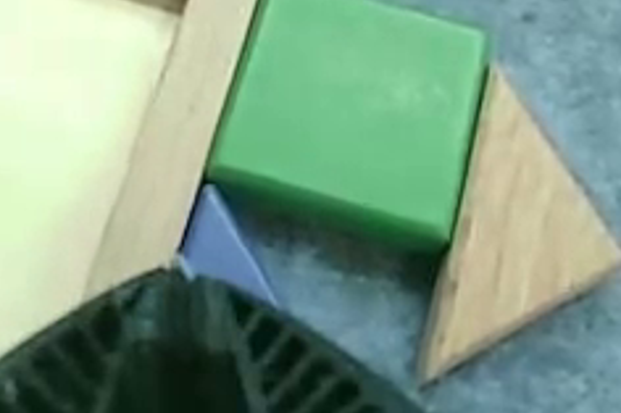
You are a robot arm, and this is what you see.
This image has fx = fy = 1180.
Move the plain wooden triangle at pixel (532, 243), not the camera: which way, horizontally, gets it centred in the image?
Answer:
left
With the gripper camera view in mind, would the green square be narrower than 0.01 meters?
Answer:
No
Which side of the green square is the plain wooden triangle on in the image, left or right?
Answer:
right
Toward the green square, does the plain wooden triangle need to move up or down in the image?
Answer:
up
